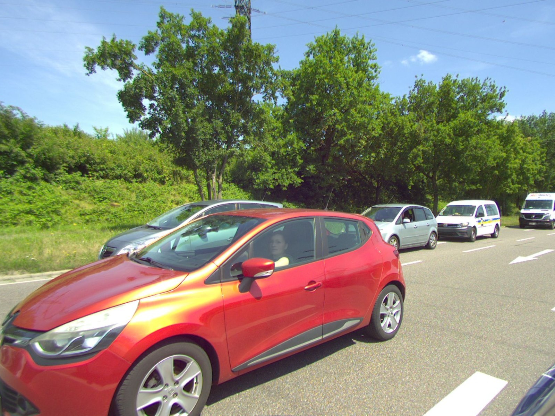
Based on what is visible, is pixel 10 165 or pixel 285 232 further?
pixel 10 165

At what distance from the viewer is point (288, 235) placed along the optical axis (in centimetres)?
341

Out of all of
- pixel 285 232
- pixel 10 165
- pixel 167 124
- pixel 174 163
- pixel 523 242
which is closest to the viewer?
pixel 285 232

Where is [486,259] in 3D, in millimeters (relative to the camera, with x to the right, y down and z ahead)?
(5783, 1374, 9563)

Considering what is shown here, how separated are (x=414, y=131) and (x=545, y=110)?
34.5m

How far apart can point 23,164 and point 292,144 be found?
51.2 feet

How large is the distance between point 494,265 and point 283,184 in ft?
55.3

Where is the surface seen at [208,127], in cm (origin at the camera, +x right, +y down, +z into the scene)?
(-243, -275, 1217)

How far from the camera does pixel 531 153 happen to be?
3181 cm

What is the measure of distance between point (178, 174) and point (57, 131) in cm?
776

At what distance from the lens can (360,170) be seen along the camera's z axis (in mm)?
35701

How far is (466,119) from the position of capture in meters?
21.6

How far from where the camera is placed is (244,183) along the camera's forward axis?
27.3 m

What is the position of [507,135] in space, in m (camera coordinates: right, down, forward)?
(20.40, -6.18, 30.61)

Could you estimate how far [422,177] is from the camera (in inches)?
1533

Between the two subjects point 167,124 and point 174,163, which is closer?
point 167,124

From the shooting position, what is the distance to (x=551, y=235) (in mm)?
17479

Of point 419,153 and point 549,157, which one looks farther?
point 549,157

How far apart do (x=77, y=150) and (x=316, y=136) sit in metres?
15.6

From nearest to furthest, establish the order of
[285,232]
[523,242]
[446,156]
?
[285,232] < [523,242] < [446,156]

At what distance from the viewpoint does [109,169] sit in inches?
812

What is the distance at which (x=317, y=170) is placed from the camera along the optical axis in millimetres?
27200

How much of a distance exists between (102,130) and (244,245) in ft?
76.8
